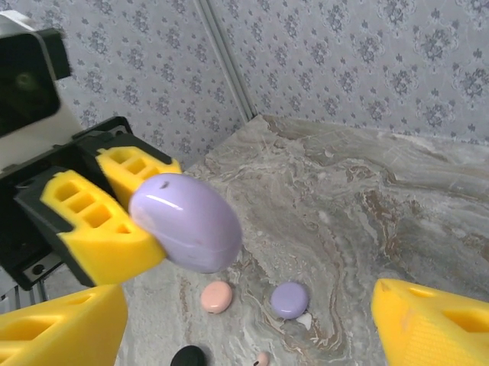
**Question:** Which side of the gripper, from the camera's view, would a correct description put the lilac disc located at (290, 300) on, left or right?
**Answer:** Right

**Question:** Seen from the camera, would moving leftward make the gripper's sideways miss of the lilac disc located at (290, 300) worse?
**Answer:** Yes

